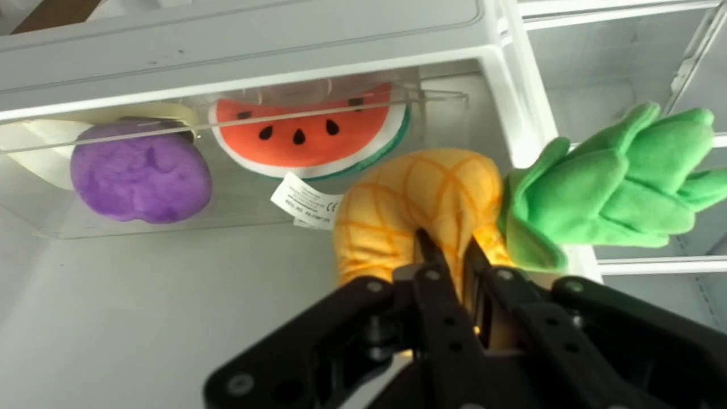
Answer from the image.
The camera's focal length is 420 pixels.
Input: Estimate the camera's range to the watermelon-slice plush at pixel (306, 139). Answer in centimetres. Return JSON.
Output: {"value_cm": 27.2}
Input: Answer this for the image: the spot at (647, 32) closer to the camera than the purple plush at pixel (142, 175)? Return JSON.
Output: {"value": false}
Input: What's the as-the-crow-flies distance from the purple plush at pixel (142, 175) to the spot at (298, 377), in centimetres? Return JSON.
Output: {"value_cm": 21.9}
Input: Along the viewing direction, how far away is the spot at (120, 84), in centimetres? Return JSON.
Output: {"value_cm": 22.4}
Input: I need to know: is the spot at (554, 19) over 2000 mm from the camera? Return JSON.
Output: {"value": false}
